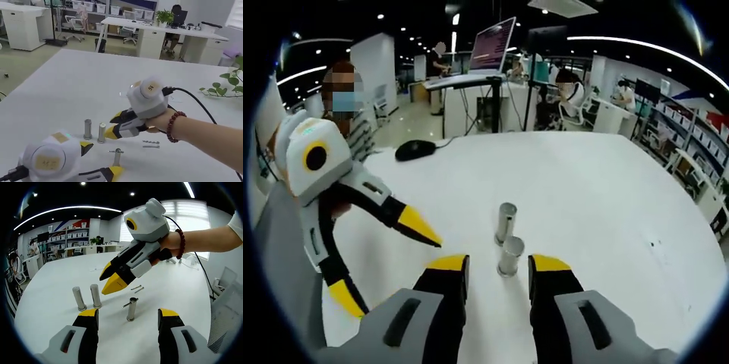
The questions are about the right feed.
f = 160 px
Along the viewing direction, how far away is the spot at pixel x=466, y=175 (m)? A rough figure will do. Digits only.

0.32

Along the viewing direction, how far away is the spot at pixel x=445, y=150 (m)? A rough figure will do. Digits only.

0.40

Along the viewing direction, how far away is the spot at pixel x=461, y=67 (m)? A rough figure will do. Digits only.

3.84

